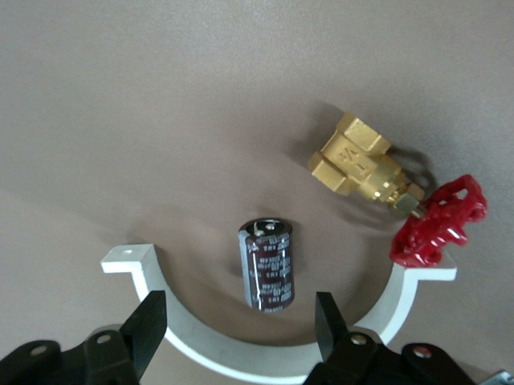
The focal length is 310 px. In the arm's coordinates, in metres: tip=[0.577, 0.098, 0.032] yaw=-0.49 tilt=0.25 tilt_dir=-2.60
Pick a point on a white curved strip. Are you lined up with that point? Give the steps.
White curved strip: pixel (259, 364)
Spot straight below the gripper: (244, 297)
Offset right in the picture ≈ 0.007 m
Offset up in the picture ≈ -0.061 m
Picture right, in the arm's axes = (cos(yaw), sin(yaw)) = (cos(-0.49), sin(-0.49)) = (0.882, -0.471)
Picture up, in the arm's axes = (-sin(yaw), cos(yaw)) = (0.471, 0.882)
Move = offset right × picture right + offset up × picture up = 0.007 × (0.882, -0.471) + (-0.061) × (0.471, 0.882) = (-0.023, -0.057) m
Goal = tip + move = (0.577, 0.098) + (-0.023, -0.057) = (0.554, 0.041) m
Distance to move = √((-0.023)² + (-0.057)²) = 0.061 m
Lined up (within 0.02 m)? 0.061 ≥ 0.02, so no
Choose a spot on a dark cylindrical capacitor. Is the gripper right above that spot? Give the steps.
Dark cylindrical capacitor: pixel (265, 237)
Spot straight below the gripper: (244, 297)
Offset right in the picture ≈ 0.012 m
Offset up in the picture ≈ 0.038 m
Picture right, in the arm's axes = (cos(yaw), sin(yaw)) = (cos(-0.49), sin(-0.49)) = (0.882, -0.471)
Picture up, in the arm's axes = (-sin(yaw), cos(yaw)) = (0.471, 0.882)
Move = offset right × picture right + offset up × picture up = 0.012 × (0.882, -0.471) + 0.038 × (0.471, 0.882) = (0.028, 0.028) m
Goal = tip + move = (0.577, 0.098) + (0.028, 0.028) = (0.605, 0.126) m
Distance to move = √(0.028² + 0.028²) = 0.040 m
Lined up (within 0.02 m)? 0.040 ≥ 0.02, so no
